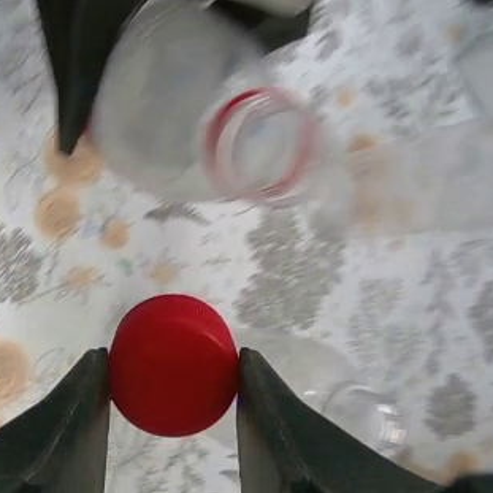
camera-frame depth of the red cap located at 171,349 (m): 0.140
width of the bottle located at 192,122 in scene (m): 0.059
